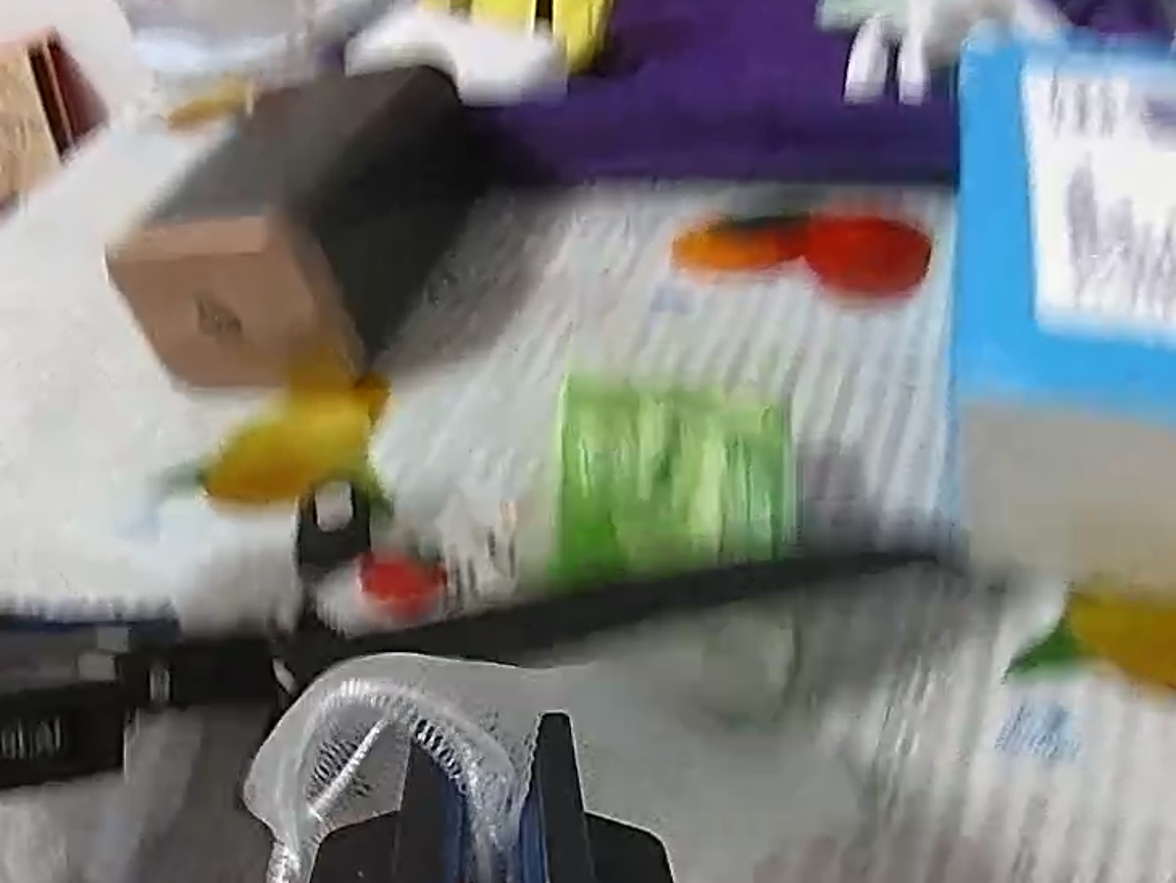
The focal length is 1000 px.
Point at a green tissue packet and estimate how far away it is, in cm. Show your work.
Position in the image: (671, 478)
Edge pixels: (559, 480), (794, 490)
Size in the image = √((794 - 559)² + (490 - 480)²) = 235 px
Physical size ≈ 5.1 cm
Distance = focal length × physical size / size in the image = 1000 × 5.1 / 235 = 21.7 cm
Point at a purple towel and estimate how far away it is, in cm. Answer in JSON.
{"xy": [689, 115], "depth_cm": 31.6}
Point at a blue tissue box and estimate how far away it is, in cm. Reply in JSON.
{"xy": [1163, 428], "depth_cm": 14.9}
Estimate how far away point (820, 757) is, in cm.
18.2
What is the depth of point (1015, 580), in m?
0.19
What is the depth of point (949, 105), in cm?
27.5
